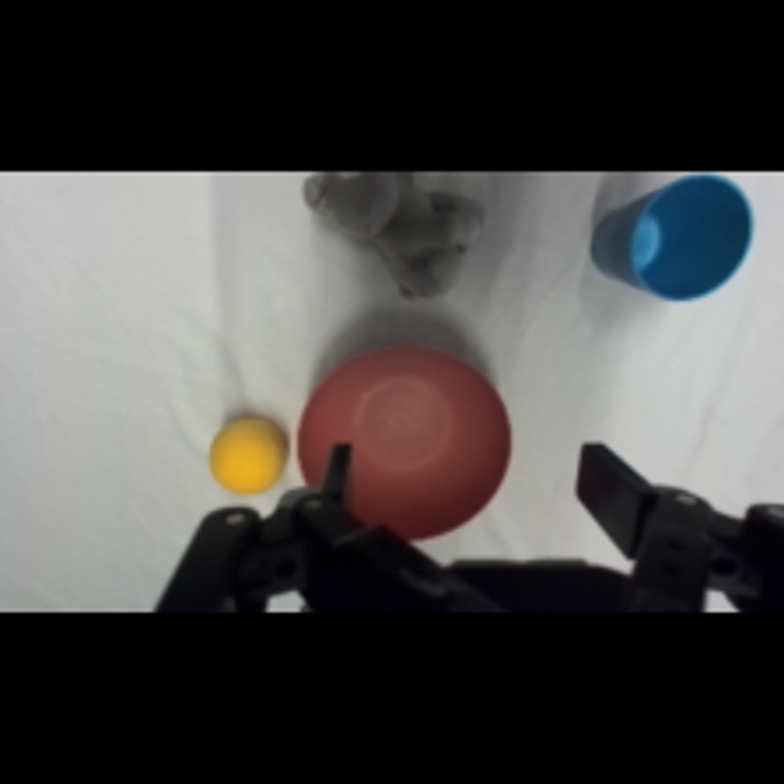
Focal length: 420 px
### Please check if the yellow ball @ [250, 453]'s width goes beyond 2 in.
Yes

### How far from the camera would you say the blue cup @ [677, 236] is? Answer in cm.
33.5

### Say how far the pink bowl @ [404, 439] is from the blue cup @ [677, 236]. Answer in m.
0.283

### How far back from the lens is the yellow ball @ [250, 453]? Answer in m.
0.364

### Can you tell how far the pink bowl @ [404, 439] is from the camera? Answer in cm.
41.0

